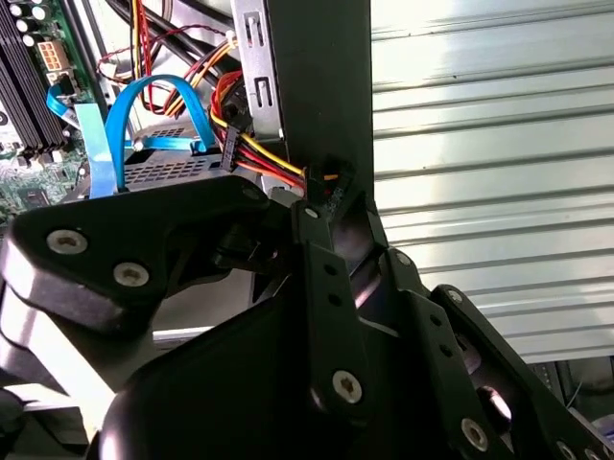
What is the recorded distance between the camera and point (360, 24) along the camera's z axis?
13.1 centimetres

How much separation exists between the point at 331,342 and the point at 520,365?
0.059m

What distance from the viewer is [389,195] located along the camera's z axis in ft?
1.204

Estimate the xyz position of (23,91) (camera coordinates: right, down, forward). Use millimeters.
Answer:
(-212, -103, 282)

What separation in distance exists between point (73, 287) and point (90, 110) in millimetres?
77

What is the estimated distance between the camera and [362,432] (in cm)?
6.1

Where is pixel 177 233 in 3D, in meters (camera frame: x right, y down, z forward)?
(-0.030, 0.001, 0.087)

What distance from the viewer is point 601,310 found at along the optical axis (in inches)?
17.86

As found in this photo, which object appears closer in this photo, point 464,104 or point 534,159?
point 464,104

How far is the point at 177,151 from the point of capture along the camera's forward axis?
0.247 metres

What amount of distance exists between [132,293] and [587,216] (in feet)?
1.477

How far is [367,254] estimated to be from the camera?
0.130m

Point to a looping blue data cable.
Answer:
(117, 119)

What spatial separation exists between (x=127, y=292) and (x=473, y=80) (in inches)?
12.85

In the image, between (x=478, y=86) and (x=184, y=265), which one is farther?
(x=478, y=86)

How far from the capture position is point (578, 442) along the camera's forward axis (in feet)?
0.267

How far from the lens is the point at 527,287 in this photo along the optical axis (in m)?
0.432
